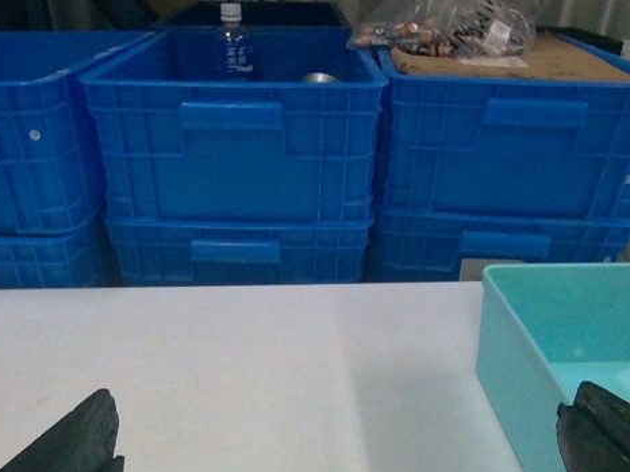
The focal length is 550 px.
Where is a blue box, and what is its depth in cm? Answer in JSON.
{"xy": [277, 148], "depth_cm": 57.3}
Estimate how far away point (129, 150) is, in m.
0.577
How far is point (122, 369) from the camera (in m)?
0.479
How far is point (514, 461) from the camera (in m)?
0.389
